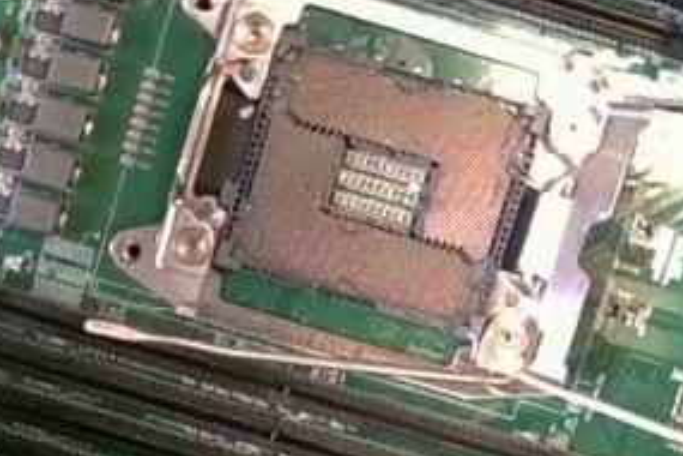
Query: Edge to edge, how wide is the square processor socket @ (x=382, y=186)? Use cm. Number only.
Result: 5.8
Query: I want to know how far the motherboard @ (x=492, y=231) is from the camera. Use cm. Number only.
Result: 20.2
